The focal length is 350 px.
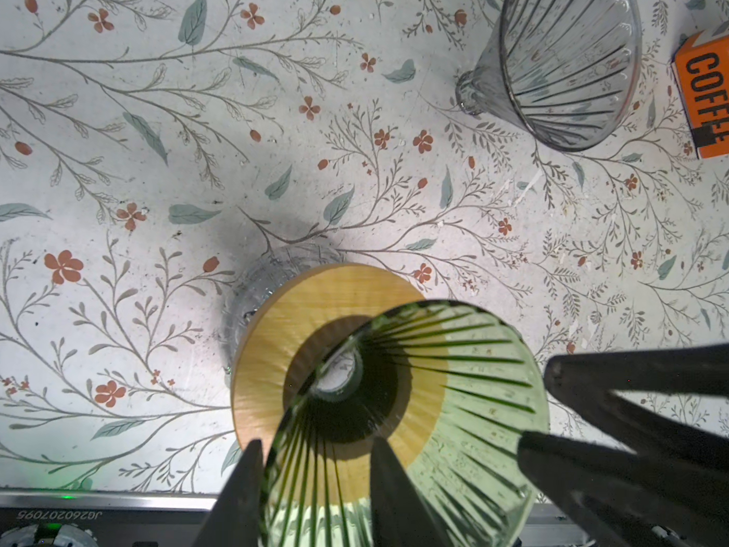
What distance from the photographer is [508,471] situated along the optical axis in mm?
135

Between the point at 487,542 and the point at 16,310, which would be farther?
the point at 16,310

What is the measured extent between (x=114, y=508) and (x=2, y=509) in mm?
60

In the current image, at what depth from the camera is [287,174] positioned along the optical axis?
234 mm

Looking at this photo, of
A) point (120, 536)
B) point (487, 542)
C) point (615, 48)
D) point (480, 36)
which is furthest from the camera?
point (480, 36)

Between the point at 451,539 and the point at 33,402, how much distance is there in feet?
0.762

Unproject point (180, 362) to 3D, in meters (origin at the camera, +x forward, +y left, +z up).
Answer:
(0.219, 0.122, -0.055)

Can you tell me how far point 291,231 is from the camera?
0.241 metres

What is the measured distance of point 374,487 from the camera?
0.283ft

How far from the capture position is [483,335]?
5.23 inches

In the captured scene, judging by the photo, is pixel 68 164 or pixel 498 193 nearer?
pixel 68 164

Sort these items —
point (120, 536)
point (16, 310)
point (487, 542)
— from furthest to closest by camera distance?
point (120, 536), point (16, 310), point (487, 542)

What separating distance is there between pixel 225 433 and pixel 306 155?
0.190 metres

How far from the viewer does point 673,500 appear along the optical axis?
0.277 feet

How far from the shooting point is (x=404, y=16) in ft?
0.844

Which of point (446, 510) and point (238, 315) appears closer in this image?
point (446, 510)

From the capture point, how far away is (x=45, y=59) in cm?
16.6

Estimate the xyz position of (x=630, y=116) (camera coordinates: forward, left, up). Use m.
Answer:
(0.375, -0.254, 0.143)

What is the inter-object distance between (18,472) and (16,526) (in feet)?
0.097

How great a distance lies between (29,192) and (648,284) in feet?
1.799

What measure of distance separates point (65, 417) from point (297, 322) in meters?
0.176

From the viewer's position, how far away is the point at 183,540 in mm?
228

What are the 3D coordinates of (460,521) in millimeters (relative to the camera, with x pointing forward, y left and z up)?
(135, -33, -83)
